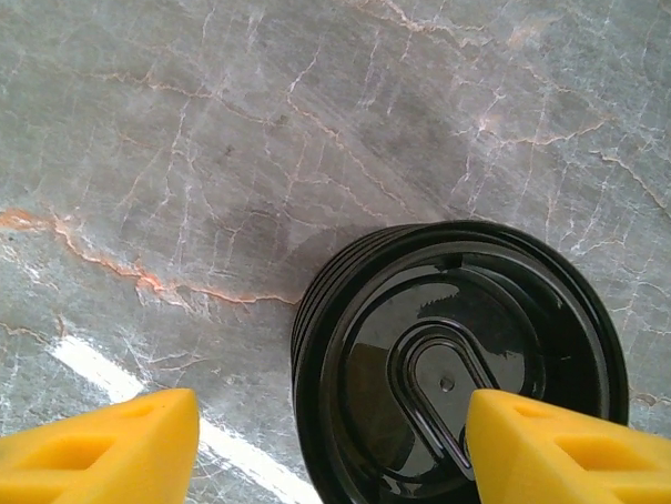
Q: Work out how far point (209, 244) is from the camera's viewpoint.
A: About 16.5 centimeters
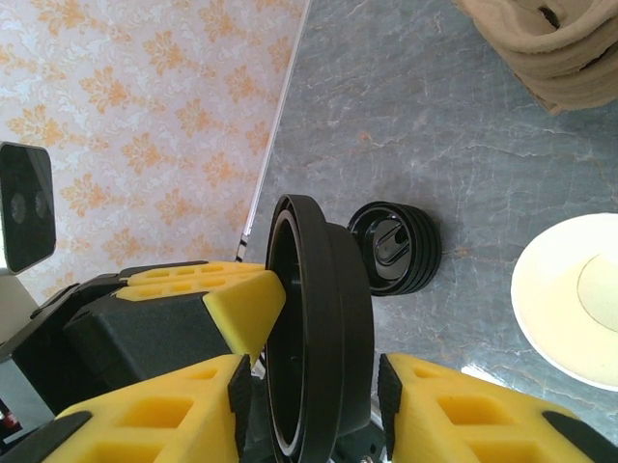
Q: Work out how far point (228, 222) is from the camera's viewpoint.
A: About 67.1 centimeters
